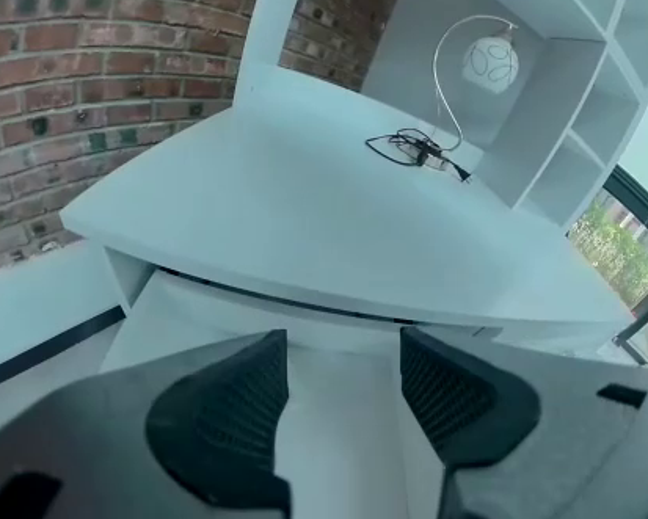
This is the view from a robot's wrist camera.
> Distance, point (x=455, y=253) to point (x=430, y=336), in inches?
About 7.9 inches, straight-line.
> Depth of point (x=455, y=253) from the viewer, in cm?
About 25.1 centimetres from the camera.
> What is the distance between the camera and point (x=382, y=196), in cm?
Approximately 29.8 centimetres.
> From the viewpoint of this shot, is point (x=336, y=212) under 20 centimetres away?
no
